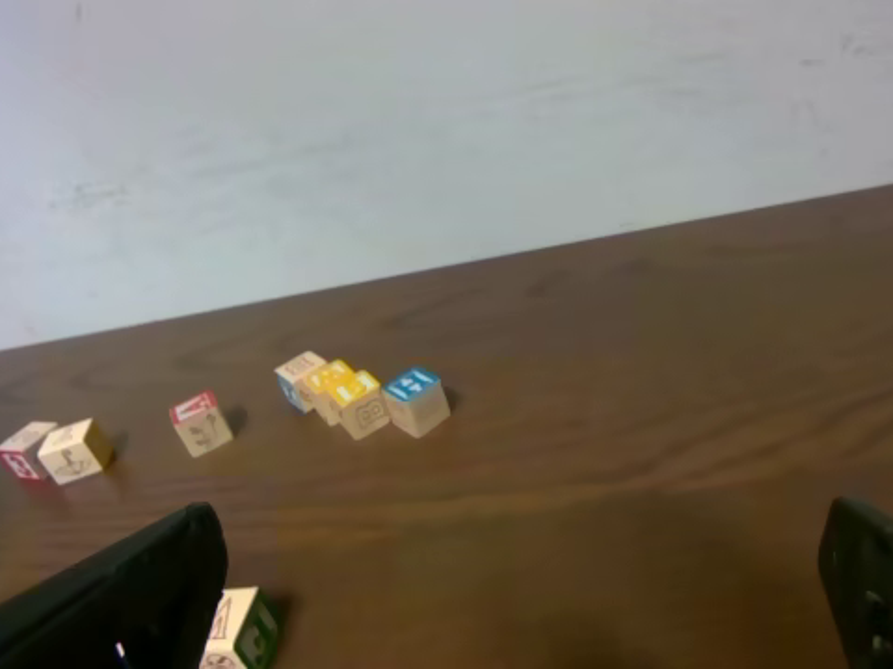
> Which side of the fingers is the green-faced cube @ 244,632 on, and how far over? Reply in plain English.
My estimate is 4.6 inches to the left.
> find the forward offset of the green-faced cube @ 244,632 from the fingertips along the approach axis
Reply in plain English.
Close to 4.3 inches.
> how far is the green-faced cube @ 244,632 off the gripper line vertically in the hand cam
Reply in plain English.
6.2 inches down.
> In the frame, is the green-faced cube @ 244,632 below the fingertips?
Yes.
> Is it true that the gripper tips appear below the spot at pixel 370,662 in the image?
No.
